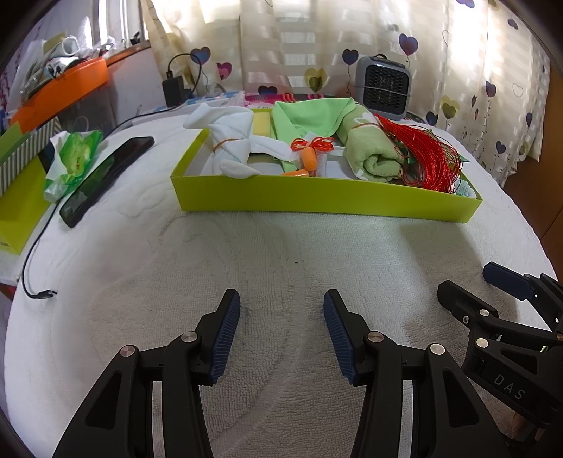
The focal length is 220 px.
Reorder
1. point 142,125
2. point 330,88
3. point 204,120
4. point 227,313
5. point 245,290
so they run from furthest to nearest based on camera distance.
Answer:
point 330,88
point 142,125
point 204,120
point 245,290
point 227,313

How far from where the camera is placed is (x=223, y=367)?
0.072 m

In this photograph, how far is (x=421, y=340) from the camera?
10.3 cm

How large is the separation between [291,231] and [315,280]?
4.2 cm

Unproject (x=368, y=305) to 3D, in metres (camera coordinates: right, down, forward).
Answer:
(0.054, 0.040, 0.120)

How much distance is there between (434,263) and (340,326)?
11.0 cm

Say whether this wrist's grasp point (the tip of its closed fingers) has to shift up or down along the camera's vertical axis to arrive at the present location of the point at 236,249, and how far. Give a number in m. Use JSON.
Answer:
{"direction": "up", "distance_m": 0.028}

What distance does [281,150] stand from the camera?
0.613ft

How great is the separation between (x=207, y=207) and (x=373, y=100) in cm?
39.4

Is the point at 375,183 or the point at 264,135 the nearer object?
the point at 375,183

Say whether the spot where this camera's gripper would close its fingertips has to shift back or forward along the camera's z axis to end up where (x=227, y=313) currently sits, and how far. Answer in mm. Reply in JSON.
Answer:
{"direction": "back", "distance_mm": 37}

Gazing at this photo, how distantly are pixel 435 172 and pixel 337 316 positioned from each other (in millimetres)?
144

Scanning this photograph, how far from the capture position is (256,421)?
0.260ft

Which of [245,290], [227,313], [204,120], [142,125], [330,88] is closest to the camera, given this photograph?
[227,313]

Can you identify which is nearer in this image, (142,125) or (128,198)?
(128,198)

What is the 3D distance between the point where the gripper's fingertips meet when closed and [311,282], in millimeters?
21

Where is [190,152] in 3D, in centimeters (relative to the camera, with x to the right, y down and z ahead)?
(-8.0, -7.7, 16.8)

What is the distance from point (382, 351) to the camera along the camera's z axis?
66mm

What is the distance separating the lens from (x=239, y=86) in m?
0.428

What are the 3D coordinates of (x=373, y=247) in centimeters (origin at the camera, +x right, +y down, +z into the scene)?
(6.7, 0.6, 14.8)

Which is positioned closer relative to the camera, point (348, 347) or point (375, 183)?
point (348, 347)

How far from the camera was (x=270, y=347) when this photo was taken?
106 mm

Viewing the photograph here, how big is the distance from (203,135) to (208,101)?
0.805ft

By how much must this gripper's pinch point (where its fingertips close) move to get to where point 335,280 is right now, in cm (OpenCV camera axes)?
(3.5, -0.9, 0.2)

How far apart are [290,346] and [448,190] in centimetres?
17.3

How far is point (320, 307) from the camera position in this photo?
0.121 meters

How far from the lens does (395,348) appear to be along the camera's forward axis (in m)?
0.066
